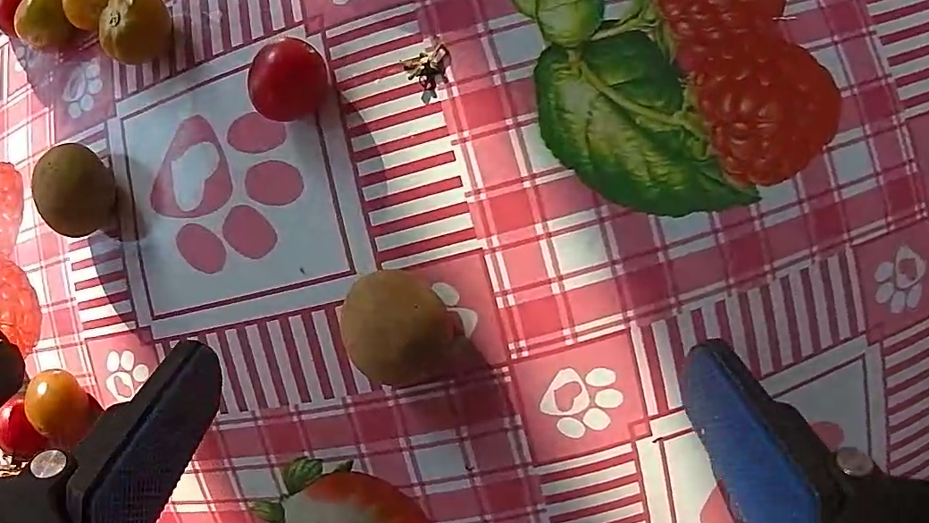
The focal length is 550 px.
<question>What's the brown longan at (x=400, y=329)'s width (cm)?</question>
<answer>around 2.4 cm</answer>
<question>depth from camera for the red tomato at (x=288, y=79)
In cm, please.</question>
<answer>around 12.1 cm</answer>
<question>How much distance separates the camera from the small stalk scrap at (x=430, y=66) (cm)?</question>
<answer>around 13.0 cm</answer>
